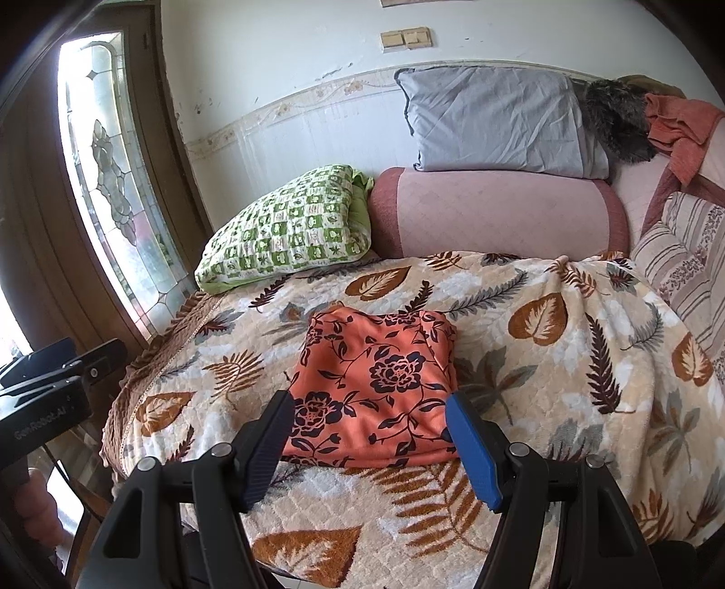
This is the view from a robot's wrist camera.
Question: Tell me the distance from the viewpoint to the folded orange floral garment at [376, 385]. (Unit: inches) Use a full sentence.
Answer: The z-distance from the camera to the folded orange floral garment at [376, 385] is 13.7 in.

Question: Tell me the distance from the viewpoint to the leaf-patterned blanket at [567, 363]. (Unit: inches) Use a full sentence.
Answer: The z-distance from the camera to the leaf-patterned blanket at [567, 363] is 14.1 in.

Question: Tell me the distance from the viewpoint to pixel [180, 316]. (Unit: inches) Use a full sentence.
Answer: The z-distance from the camera to pixel [180, 316] is 27.0 in.

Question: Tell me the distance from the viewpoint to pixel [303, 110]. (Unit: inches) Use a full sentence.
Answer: The z-distance from the camera to pixel [303, 110] is 32.5 in.

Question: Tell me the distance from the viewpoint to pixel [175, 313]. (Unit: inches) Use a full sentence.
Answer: The z-distance from the camera to pixel [175, 313] is 40.1 in.

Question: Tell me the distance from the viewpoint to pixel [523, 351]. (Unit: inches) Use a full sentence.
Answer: The z-distance from the camera to pixel [523, 351] is 15.9 in.

